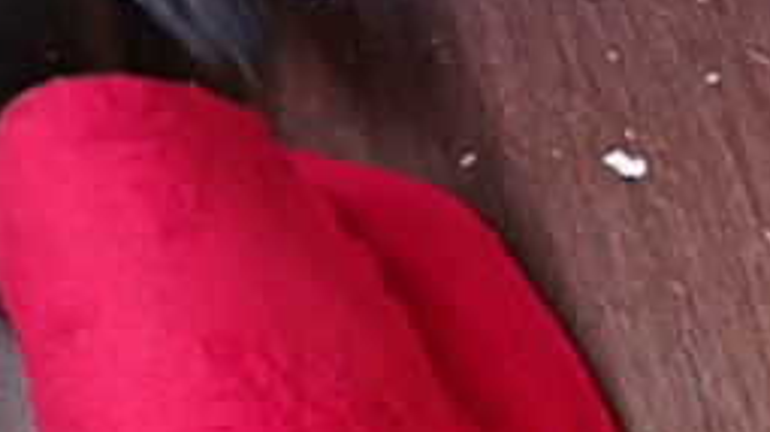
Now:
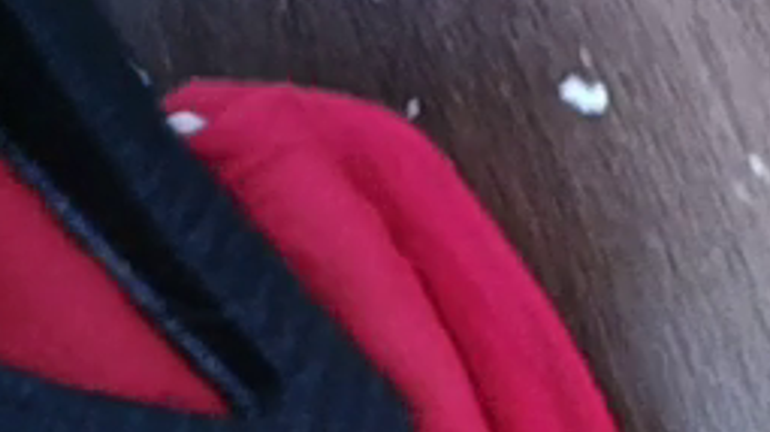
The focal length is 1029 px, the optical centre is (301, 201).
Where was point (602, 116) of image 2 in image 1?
[640, 181]
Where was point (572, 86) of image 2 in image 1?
[616, 156]
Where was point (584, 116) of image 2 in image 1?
[624, 180]
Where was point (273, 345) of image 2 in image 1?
moved
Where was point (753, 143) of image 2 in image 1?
[765, 216]
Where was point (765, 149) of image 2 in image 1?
out of view
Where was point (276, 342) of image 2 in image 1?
moved
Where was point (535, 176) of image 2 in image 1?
[577, 226]
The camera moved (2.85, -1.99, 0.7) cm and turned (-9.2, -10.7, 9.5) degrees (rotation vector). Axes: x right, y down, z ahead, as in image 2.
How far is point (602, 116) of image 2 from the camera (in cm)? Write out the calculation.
Same point in image 1: (640, 181)
Lens distortion: too large to triangulate
Depth ≈ 9.8 cm
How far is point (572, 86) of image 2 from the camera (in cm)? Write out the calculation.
Same point in image 1: (616, 156)
Lens distortion: too large to triangulate
Depth ≈ 10.0 cm
